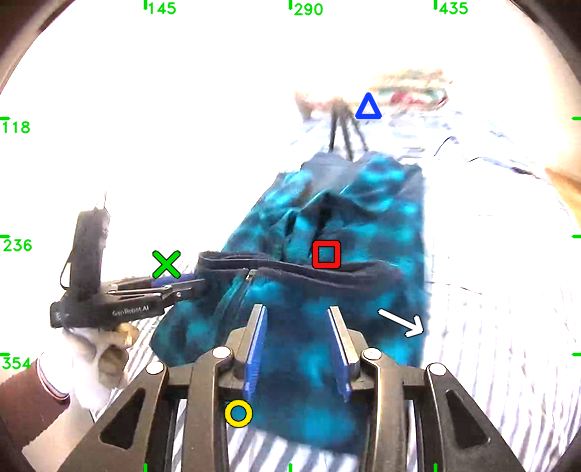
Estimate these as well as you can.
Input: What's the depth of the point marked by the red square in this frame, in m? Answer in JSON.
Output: {"value_m": 0.272}
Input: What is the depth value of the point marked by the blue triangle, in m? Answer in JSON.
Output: {"value_m": 0.830}
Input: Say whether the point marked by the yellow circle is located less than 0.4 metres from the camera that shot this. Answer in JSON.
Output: {"value": true}
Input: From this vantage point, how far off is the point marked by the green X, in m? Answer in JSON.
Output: {"value_m": 0.395}
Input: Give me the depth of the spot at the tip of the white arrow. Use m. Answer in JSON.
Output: {"value_m": 0.179}
